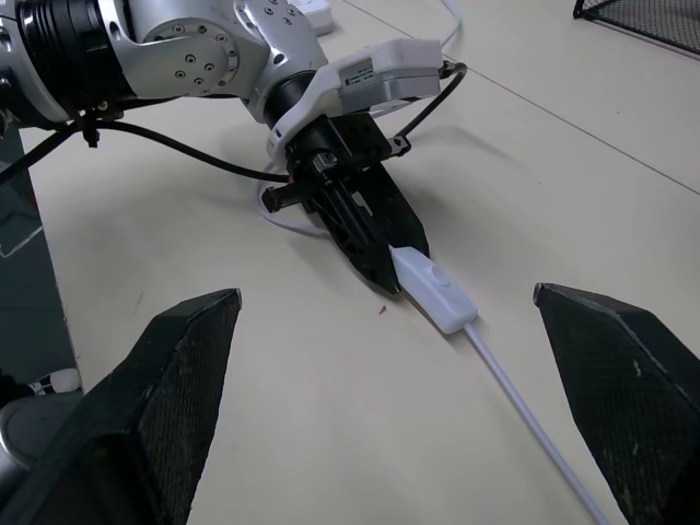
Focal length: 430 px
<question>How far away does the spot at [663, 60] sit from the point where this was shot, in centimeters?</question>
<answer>The camera is 40.9 centimeters from the spot at [663, 60].</answer>
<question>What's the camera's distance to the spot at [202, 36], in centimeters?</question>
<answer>Maybe 23.5 centimeters.</answer>
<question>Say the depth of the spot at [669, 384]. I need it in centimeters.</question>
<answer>Close to 6.0 centimeters.</answer>
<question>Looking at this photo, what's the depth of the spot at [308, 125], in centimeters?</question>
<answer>Approximately 24.8 centimeters.</answer>
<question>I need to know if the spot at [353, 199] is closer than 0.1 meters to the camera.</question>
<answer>nope</answer>
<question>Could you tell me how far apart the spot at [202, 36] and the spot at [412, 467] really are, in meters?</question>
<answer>I get 0.245 meters.</answer>
